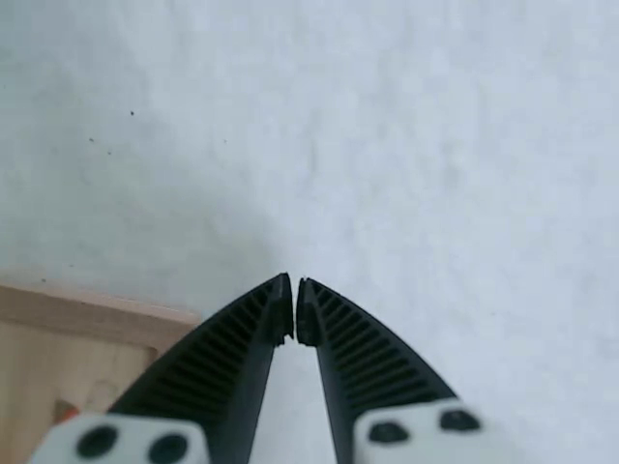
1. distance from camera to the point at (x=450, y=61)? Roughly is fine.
133 mm.
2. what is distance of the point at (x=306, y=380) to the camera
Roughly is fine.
The depth is 146 mm.
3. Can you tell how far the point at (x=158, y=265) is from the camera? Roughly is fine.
Approximately 138 mm.
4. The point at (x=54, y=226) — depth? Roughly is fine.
The point at (x=54, y=226) sits about 134 mm away.
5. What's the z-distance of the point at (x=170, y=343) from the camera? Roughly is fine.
134 mm, roughly.
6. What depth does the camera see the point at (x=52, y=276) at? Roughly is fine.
That's 136 mm.
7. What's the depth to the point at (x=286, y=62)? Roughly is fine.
That's 131 mm.
